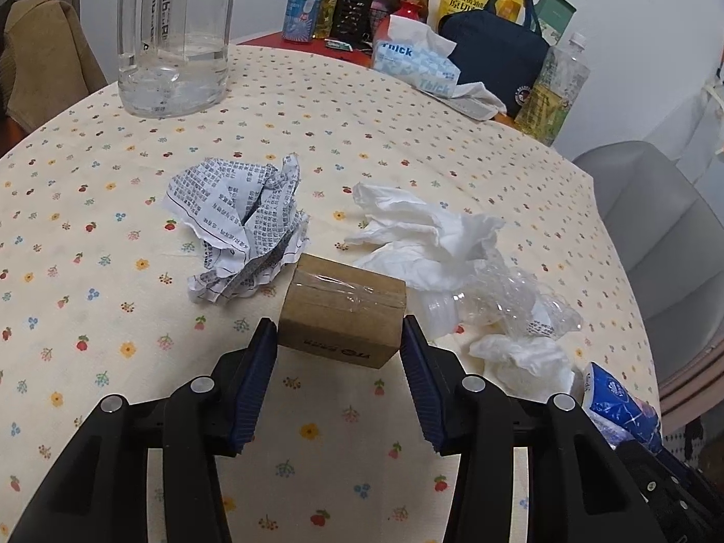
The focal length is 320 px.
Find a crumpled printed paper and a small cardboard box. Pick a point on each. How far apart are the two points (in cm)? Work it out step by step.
Crumpled printed paper: pixel (241, 229), depth: about 12.8 cm
Small cardboard box: pixel (344, 314), depth: about 11.4 cm
Offset across the image: about 5.3 cm
Depth offset = 12.8 - 11.4 = 1.4 cm
Straight-line distance = sqrt(offset across the image^2 + depth offset^2) = sqrt(5.3^2 + 1.4^2) = 5.5 cm
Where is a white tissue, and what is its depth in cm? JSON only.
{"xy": [427, 237], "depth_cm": 15.8}
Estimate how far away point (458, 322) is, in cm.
14.7
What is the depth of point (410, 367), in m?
0.10
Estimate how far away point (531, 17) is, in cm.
45.1
